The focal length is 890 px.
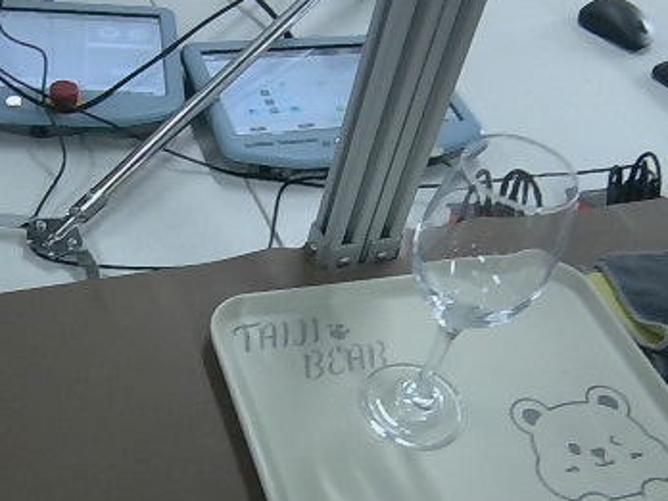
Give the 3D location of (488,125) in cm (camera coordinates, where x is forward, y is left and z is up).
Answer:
(107.5, -17.7, 14.3)

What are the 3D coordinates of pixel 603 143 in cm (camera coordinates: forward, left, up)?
(110.1, -31.4, 12.4)

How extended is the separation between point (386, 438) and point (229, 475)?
0.108 meters

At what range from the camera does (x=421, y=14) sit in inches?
22.11

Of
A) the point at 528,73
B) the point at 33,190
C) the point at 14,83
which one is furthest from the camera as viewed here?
the point at 528,73

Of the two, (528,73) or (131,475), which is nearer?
(131,475)

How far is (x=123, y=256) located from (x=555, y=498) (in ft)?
1.411

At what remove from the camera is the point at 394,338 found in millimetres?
642

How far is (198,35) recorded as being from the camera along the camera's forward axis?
1.095 meters

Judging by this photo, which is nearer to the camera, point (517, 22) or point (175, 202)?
point (175, 202)

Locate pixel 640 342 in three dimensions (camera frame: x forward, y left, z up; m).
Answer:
(0.679, -0.224, -0.069)

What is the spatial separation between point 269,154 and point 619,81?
546 millimetres

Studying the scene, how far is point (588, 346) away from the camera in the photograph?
0.680 meters

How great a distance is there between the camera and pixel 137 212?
0.848 metres

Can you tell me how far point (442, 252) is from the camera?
484mm

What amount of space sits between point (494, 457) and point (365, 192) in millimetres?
203

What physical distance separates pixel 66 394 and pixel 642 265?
46.8 cm

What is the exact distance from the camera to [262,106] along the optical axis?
97.6cm

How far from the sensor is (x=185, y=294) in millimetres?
633

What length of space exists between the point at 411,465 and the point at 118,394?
7.56 inches

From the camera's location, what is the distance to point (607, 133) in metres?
1.122

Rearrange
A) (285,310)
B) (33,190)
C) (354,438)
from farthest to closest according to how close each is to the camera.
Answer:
(33,190) → (285,310) → (354,438)

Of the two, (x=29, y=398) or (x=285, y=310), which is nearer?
(x=29, y=398)
